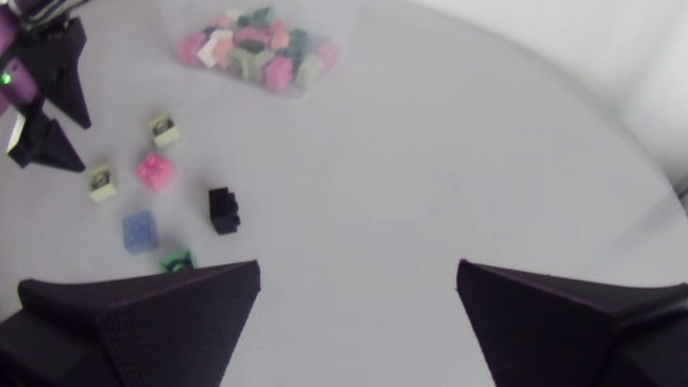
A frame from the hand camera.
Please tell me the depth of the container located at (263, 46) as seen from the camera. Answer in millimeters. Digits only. 337
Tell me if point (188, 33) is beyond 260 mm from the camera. Yes
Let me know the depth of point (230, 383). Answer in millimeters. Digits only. 219
